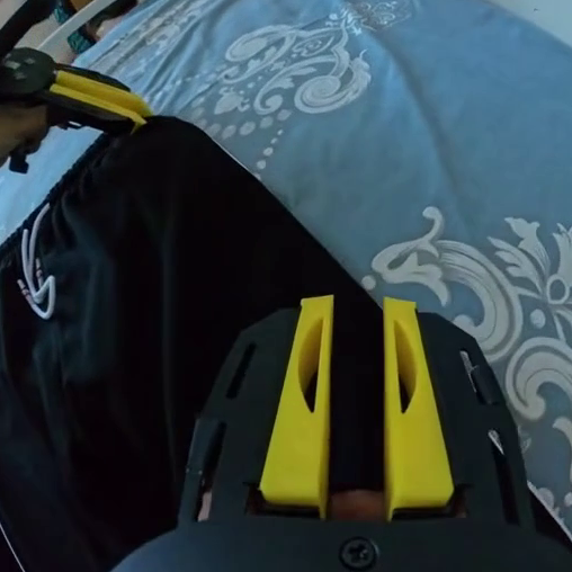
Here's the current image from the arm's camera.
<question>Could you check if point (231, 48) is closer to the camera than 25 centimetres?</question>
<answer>no</answer>
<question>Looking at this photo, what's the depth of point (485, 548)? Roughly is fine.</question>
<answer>Relative to the camera, point (485, 548) sits at a depth of 4 centimetres.</answer>
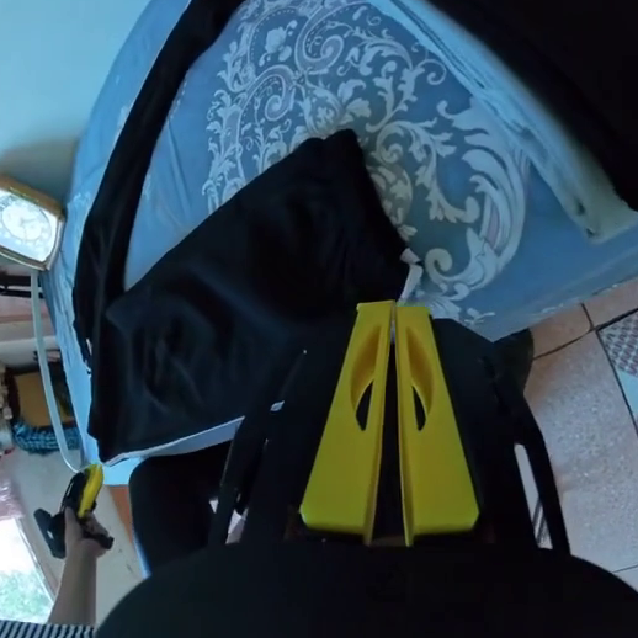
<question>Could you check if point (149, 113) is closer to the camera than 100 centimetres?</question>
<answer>yes</answer>
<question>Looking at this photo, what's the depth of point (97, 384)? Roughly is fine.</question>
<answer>Relative to the camera, point (97, 384) sits at a depth of 71 centimetres.</answer>
